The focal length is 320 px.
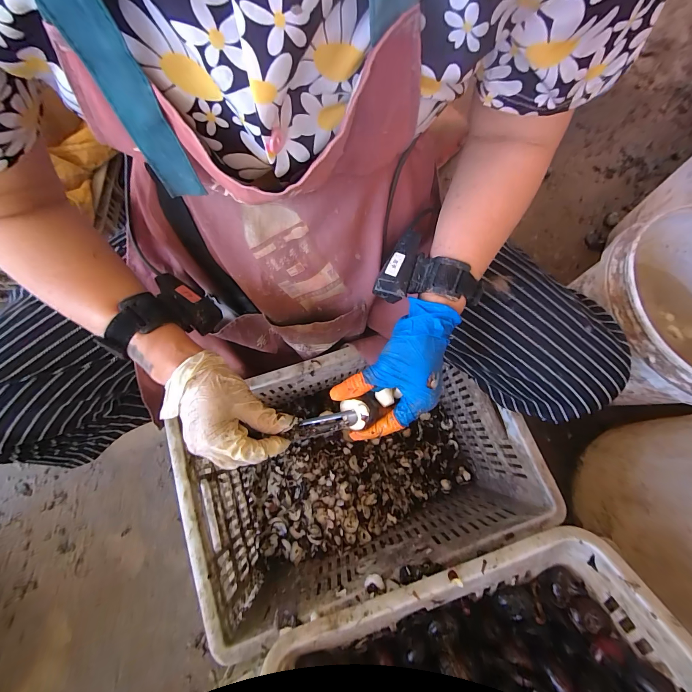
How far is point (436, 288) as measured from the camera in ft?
0.972

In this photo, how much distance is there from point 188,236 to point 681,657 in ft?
1.846

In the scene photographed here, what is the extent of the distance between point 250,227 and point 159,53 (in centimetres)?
15.2

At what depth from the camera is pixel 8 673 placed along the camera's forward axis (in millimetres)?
581

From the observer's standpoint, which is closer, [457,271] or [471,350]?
[457,271]

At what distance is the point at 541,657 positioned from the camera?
1.026 feet

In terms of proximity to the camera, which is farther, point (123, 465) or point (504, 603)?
point (123, 465)

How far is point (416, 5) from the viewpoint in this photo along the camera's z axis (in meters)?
0.147

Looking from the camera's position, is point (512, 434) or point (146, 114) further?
point (512, 434)

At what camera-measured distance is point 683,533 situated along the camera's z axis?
0.419 metres

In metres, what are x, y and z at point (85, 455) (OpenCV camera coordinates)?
(-0.378, 0.159, 0.467)

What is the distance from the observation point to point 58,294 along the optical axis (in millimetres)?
264

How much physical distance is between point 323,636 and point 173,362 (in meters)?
0.287

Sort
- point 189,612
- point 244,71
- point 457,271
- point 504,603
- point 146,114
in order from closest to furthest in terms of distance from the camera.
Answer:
point 244,71, point 146,114, point 457,271, point 504,603, point 189,612

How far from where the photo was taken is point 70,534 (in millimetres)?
644

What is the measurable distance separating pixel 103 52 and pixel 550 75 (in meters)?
0.247

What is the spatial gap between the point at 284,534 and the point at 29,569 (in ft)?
1.693

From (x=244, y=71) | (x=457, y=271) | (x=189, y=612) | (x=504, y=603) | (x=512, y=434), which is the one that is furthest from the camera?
(x=189, y=612)

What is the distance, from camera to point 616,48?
211 millimetres

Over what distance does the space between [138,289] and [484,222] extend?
12.87 inches

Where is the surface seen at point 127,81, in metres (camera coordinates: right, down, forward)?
(-0.104, -0.125, 0.153)

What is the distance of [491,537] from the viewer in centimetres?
41.1

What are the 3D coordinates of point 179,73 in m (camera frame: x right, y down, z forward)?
(-0.083, -0.135, 0.160)
